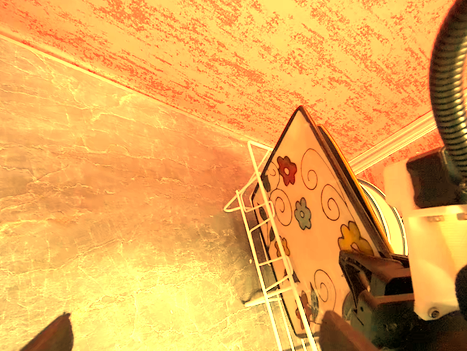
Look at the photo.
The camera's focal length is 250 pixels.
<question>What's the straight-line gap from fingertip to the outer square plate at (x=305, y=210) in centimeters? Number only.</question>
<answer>25</answer>
